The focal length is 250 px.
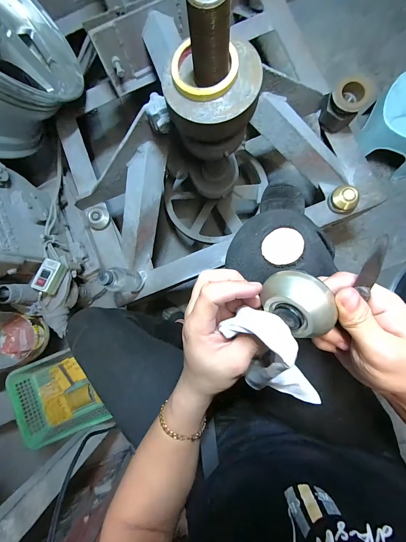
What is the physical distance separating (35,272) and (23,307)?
125mm

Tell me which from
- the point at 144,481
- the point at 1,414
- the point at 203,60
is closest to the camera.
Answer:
the point at 144,481

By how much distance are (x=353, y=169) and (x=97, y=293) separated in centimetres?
87.3

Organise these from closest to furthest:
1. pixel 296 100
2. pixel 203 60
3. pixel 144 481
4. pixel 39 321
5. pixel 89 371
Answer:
pixel 144 481 → pixel 203 60 → pixel 89 371 → pixel 296 100 → pixel 39 321

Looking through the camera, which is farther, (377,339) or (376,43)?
(376,43)

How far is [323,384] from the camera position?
291mm

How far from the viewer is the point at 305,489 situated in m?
0.261

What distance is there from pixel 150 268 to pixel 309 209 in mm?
453

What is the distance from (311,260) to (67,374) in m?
0.770

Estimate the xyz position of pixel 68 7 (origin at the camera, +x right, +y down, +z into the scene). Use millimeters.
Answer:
(-396, -775, 724)

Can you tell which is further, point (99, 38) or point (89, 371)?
point (99, 38)

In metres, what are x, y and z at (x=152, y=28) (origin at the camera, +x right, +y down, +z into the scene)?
(-0.126, -0.597, 0.614)

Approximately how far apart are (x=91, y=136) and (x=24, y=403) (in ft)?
3.173

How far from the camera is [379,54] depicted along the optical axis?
3.091 feet

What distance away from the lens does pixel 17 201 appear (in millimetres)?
644

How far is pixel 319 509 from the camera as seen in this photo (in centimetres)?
23.7

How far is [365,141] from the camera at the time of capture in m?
0.838

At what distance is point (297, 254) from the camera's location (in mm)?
243

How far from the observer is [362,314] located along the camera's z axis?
20.0 cm

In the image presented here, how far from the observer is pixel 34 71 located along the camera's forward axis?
0.606m

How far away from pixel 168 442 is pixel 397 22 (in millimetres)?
1491

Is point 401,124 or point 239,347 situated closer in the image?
point 239,347

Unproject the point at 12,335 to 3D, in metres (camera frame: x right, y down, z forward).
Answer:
(-0.540, 0.183, 0.701)
